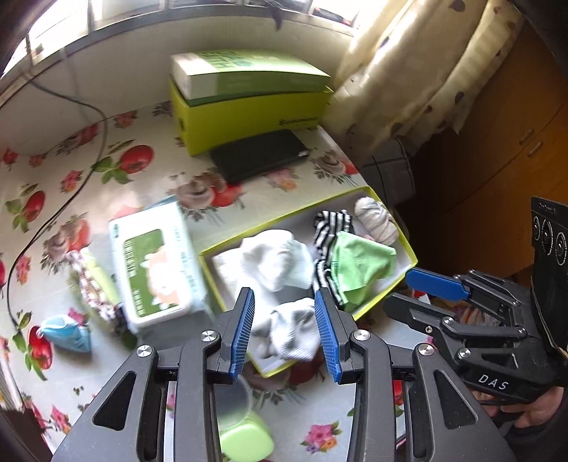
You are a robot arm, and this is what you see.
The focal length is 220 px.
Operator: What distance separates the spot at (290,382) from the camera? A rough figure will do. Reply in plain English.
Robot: I'd estimate 223 millimeters.
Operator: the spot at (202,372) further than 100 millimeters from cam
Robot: no
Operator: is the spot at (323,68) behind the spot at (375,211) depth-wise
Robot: yes
